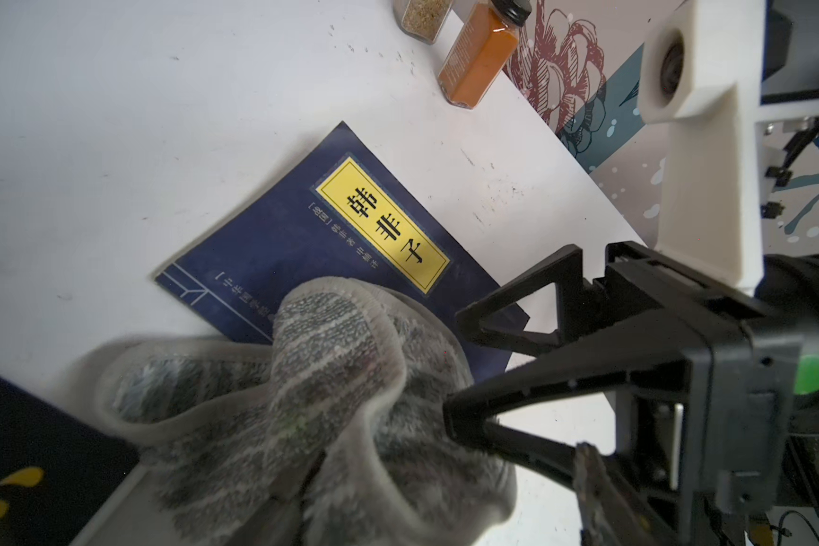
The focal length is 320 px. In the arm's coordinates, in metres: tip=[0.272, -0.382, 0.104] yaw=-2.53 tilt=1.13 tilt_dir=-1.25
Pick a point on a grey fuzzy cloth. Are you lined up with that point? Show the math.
Grey fuzzy cloth: at (230, 412)
Where the gripper would land if it went straight down: (355, 476)
Error right in the image ≈ -0.061 m
Error up in the image ≈ 0.021 m
Image right, in the arm's axes = (cos(yaw), sin(yaw)) = (cos(-2.53), sin(-2.53)) = (-0.819, -0.574)
Image up, in the arm's axes = (-sin(yaw), cos(yaw)) = (0.574, -0.819)
Move = error right × image right + error up × image up = -0.061 × (-0.819, -0.574) + 0.021 × (0.574, -0.819) = (0.062, 0.018) m
Target = tip + move = (0.272, -0.382) + (0.062, 0.018) = (0.334, -0.364) m
Distance to move = √(0.062² + 0.018²) = 0.065 m
Lined up (within 0.02 m)? 0.065 ≥ 0.02, so no
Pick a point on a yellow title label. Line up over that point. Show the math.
Yellow title label: at (351, 192)
Where the gripper would land if it went straight down: (355, 476)
Error right in the image ≈ -0.035 m
Error up in the image ≈ 0.145 m
Image right, in the arm's axes = (cos(yaw), sin(yaw)) = (cos(-2.53), sin(-2.53)) = (-0.819, -0.574)
Image up, in the arm's axes = (-sin(yaw), cos(yaw)) = (0.574, -0.819)
Move = error right × image right + error up × image up = -0.035 × (-0.819, -0.574) + 0.145 × (0.574, -0.819) = (0.112, -0.099) m
Target = tip + move = (0.272, -0.382) + (0.112, -0.099) = (0.384, -0.481) m
Distance to move = √(0.112² + (-0.099)²) = 0.149 m
Lined up before moving (within 0.02 m)? 0.149 ≥ 0.02, so no
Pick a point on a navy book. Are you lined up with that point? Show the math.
Navy book: at (338, 221)
Where the gripper would land if it went straight down: (355, 476)
Error right in the image ≈ -0.038 m
Error up in the image ≈ 0.127 m
Image right, in the arm's axes = (cos(yaw), sin(yaw)) = (cos(-2.53), sin(-2.53)) = (-0.819, -0.574)
Image up, in the arm's axes = (-sin(yaw), cos(yaw)) = (0.574, -0.819)
Move = error right × image right + error up × image up = -0.038 × (-0.819, -0.574) + 0.127 × (0.574, -0.819) = (0.104, -0.082) m
Target = tip + move = (0.272, -0.382) + (0.104, -0.082) = (0.376, -0.464) m
Distance to move = √(0.104² + (-0.082)²) = 0.132 m
Lined up (within 0.02 m)? 0.132 ≥ 0.02, so no
